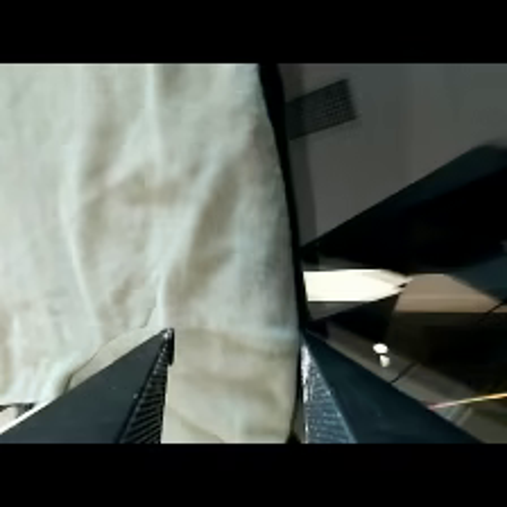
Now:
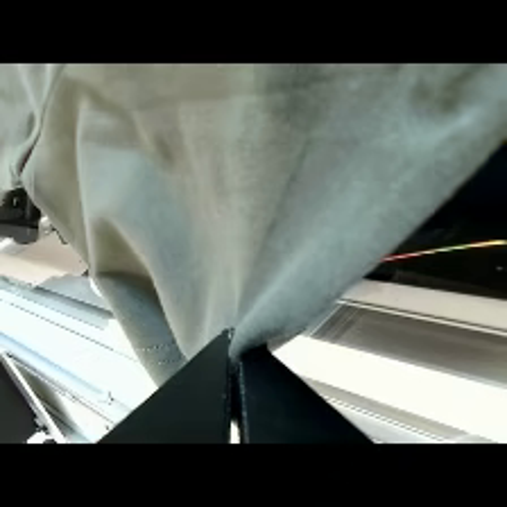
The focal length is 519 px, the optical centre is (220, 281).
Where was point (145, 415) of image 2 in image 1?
on the gripper
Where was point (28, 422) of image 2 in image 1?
out of view
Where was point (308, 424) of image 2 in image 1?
on the gripper
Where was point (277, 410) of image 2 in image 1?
on the gripper
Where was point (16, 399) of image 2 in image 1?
out of view
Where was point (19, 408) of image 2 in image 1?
out of view
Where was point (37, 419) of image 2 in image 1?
out of view
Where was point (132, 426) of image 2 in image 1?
on the gripper
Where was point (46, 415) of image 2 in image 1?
out of view
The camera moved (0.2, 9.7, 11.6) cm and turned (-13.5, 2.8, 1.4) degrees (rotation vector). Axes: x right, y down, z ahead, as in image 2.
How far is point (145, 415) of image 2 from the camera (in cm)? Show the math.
Match in image 1: it moves with the camera, so can't triangulate
Estimated depth ≈ 10.8 cm
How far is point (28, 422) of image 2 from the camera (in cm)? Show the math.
Match in image 1: out of view, so can't triangulate
Estimated depth ≈ 59.6 cm
